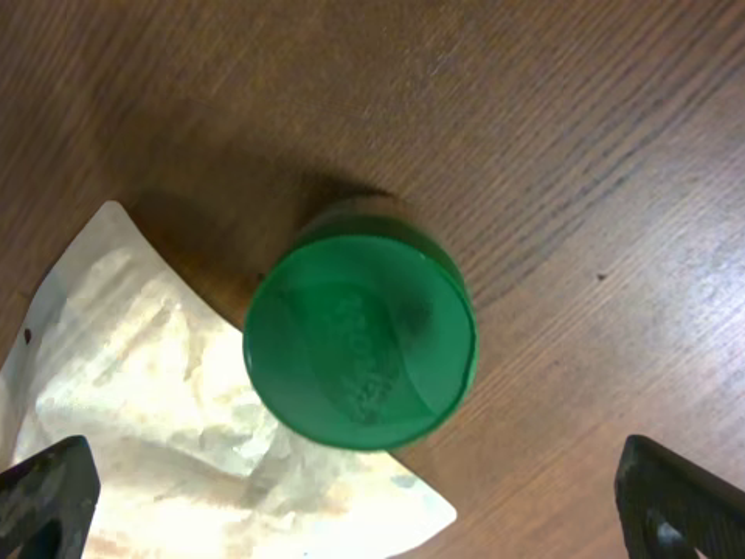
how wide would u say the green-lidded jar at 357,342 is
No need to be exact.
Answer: 0.06 m
